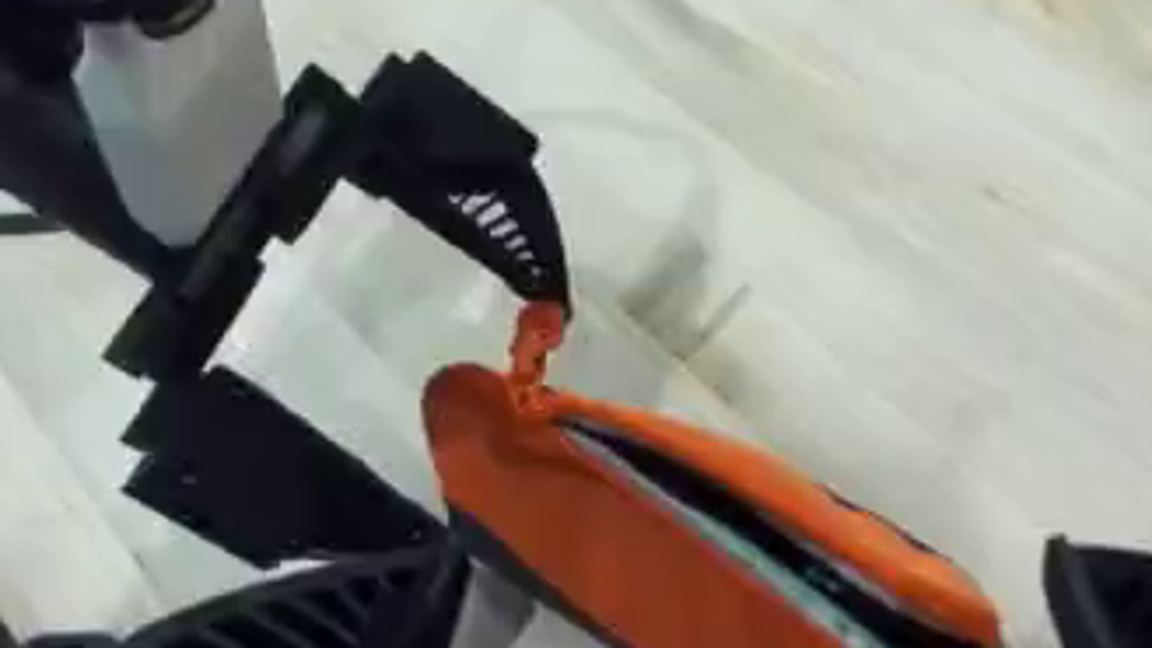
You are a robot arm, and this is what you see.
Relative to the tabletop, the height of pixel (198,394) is sixteen centimetres.
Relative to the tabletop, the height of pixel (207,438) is fifteen centimetres.
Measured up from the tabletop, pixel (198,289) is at nineteen centimetres.
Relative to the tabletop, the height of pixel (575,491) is six centimetres.
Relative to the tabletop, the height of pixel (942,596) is eight centimetres.
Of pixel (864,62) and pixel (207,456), pixel (864,62) is lower.
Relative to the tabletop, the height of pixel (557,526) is five centimetres.
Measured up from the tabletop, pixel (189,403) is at sixteen centimetres.
